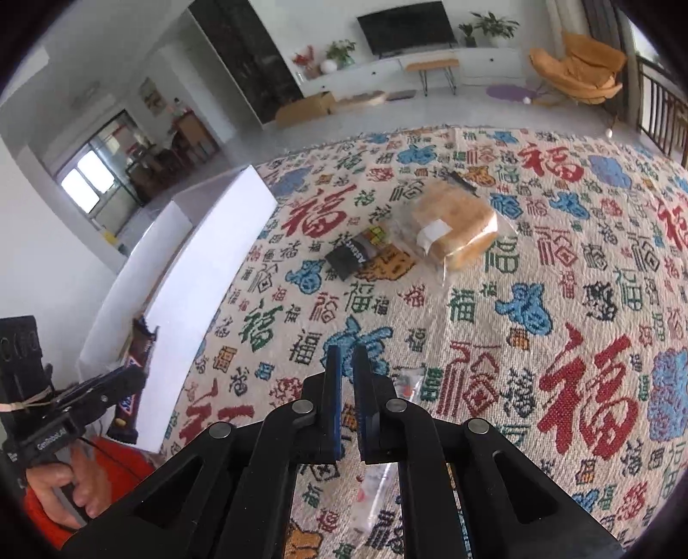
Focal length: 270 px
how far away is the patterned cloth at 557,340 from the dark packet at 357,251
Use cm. approximately 24 cm
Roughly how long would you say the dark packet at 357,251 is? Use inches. approximately 3 in
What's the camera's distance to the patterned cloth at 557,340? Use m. approximately 0.17 m
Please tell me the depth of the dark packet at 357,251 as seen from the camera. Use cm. approximately 31 cm
